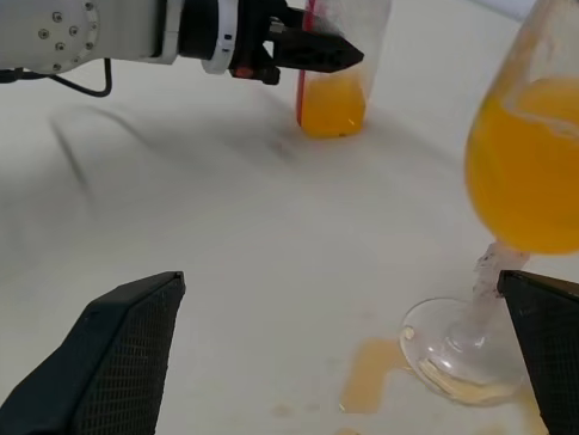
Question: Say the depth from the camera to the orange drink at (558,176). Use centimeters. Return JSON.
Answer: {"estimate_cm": 15.3}

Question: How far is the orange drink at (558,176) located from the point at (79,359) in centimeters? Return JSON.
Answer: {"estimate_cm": 15.1}

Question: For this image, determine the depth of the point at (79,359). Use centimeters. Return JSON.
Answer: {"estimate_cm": 6.5}

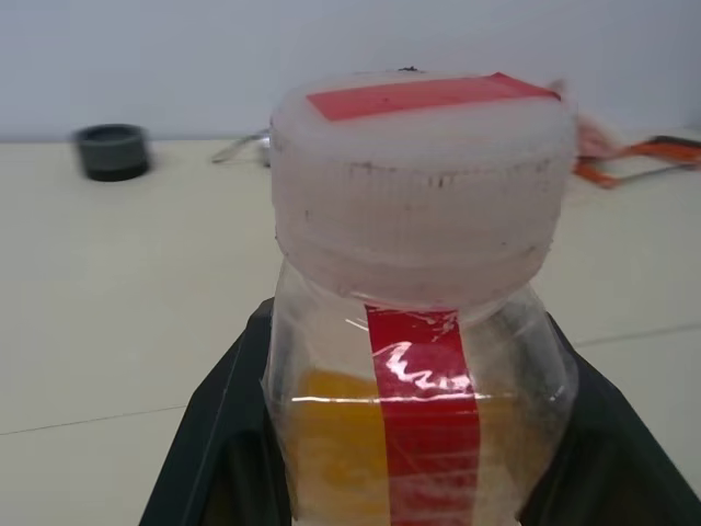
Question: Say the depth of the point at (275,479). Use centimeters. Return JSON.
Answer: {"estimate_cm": 6.3}

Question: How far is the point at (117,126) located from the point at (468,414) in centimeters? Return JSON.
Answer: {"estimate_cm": 48.2}

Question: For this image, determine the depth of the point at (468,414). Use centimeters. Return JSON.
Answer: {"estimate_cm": 5.9}

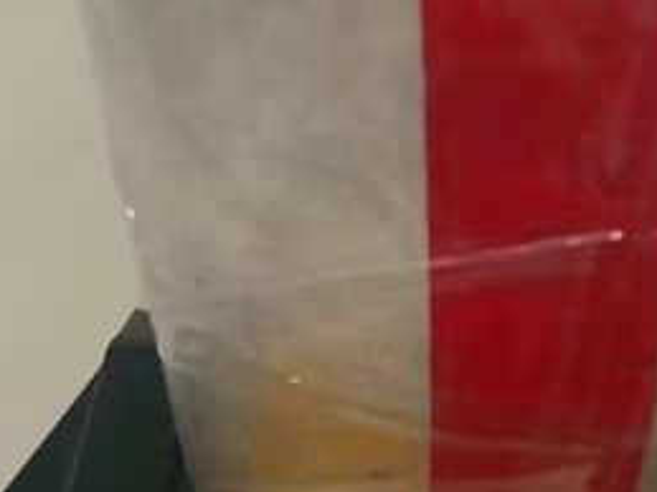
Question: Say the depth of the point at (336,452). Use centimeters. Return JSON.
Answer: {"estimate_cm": 6.1}

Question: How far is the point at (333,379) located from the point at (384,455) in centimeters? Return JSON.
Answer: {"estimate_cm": 0.6}

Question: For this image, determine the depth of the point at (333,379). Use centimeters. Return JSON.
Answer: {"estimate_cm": 5.9}

